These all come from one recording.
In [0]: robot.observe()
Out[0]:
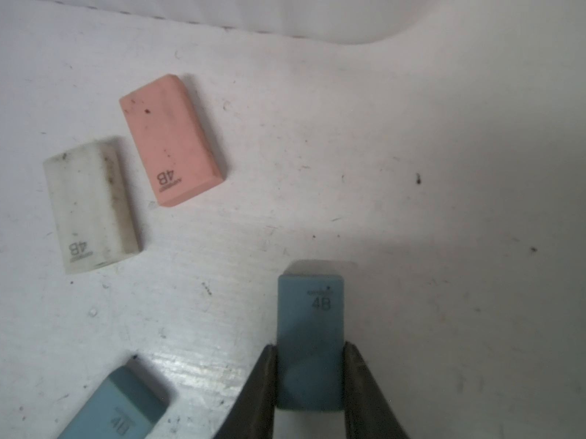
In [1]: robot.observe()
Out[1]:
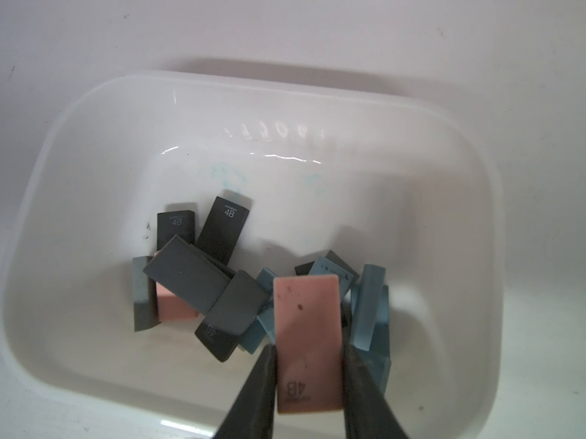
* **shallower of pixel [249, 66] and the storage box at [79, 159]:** The storage box at [79, 159]
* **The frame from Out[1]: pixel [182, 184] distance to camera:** 20.1 centimeters
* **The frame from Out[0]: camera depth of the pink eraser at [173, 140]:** 9.8 centimeters
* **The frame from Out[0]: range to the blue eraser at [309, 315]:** 9.1 centimeters
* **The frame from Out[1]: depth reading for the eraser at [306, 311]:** 9.2 centimeters
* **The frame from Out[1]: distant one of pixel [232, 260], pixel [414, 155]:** Pixel [232, 260]
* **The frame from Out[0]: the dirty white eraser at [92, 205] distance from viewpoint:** 10.0 centimeters
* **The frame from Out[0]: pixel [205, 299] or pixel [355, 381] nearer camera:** Pixel [355, 381]
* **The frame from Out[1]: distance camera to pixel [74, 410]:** 18.7 centimeters
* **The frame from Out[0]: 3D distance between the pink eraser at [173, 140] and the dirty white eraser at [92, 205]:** 3.9 centimeters
